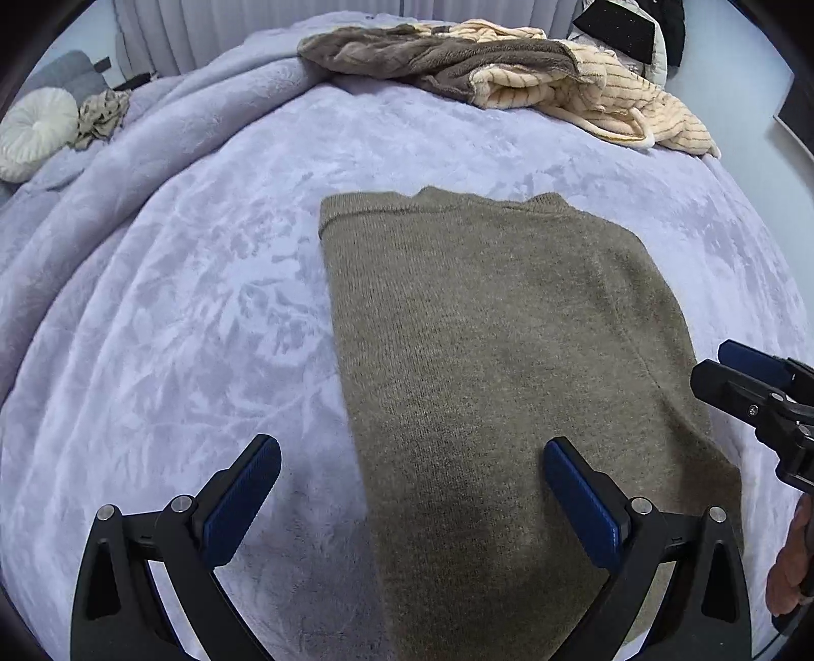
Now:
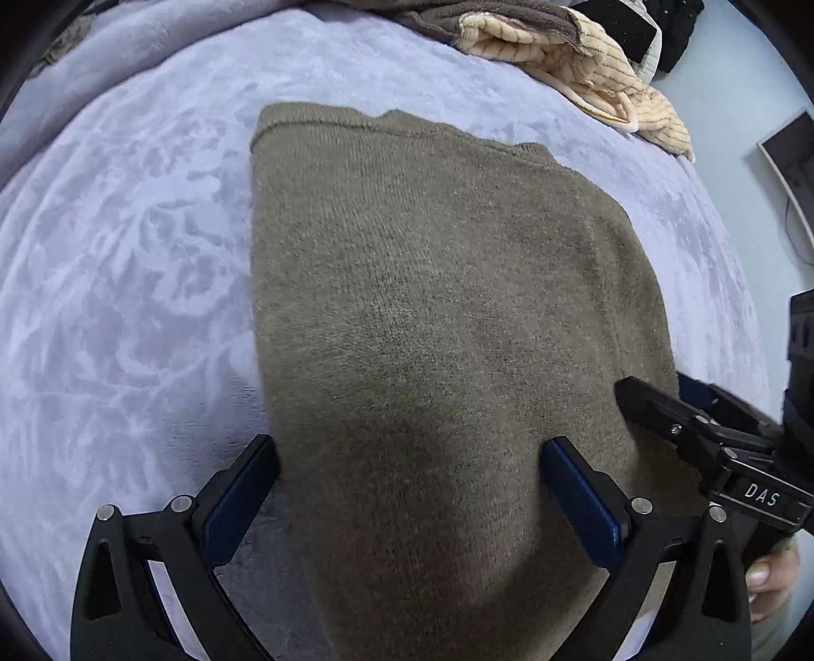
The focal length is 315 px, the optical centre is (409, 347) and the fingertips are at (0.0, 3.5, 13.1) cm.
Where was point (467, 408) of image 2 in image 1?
[486, 415]
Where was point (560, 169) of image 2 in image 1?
[569, 213]
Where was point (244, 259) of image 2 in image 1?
[327, 323]
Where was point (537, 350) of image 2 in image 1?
[559, 367]
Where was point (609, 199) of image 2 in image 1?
[618, 229]
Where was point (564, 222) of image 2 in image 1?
[574, 262]
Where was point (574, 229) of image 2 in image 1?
[582, 267]
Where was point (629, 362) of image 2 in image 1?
[656, 369]
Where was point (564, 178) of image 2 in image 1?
[573, 222]
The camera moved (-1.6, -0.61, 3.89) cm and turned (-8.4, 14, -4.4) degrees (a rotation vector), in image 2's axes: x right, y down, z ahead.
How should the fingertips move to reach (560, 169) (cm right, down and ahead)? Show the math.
Same point in image 1: (569, 213)
Lens distortion: large, but it has little effect on this depth
With the camera's turn undone = (569, 213) rotated by (8.4, -14, 4.4) degrees = (500, 180)
Parallax in x = 500 - 560 = -60 px
Pixels from centre = 500 - 409 = 91 px
Depth = (focal length * move right - pixels from centre * move ahead) / parallax = (315 * (-1.6) - 91 * 3.89) / (-60) = (-504 - 353.99) / (-60) = -857.99 / (-60) = 14.3 cm
Right of the camera ~ 8.6 cm
Down from the camera ~ -10.1 cm
From the fingertips = (right, down, depth) - fingertips = (8.6, -10.1, 14.3) - (0.0, 3.5, 13.1) = (8.6, -13.6, 1.2) cm
Would closing now pinch that exact spot? no
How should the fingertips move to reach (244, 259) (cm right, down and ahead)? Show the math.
Same point in image 1: (327, 323)
Lens distortion: too large to triangulate
Depth by eye ~ 11.2 cm
Right of the camera ~ -6.7 cm
Down from the camera ~ -3.6 cm
From the fingertips = (right, down, depth) - fingertips = (-6.7, -3.6, 11.2) - (0.0, 3.5, 13.1) = (-6.7, -7.1, -1.9) cm
Would closing now pinch that exact spot? no
